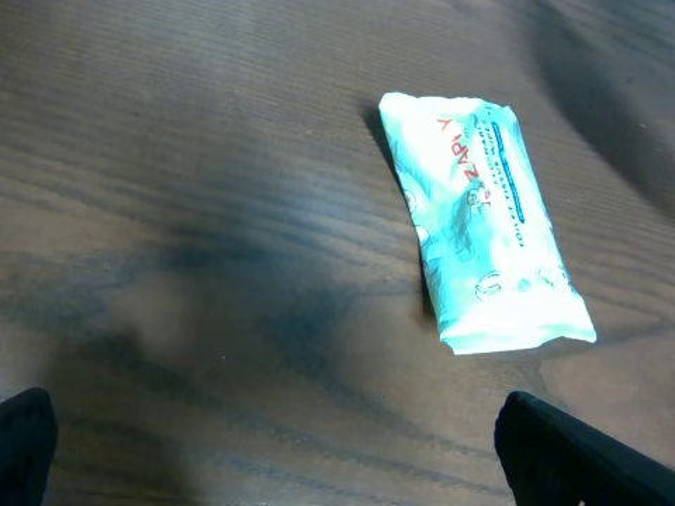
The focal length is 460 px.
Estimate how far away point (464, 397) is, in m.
0.198
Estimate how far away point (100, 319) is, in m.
0.173
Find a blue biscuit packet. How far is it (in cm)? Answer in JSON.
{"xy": [509, 304], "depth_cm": 18.1}
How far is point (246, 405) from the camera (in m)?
0.176
